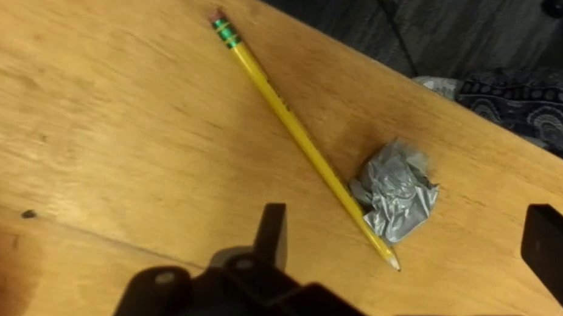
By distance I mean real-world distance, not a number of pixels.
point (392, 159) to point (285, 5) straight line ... 94.8 centimeters
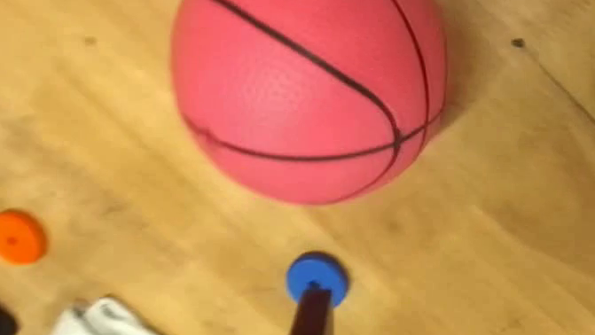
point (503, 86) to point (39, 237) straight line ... 30.9 centimeters
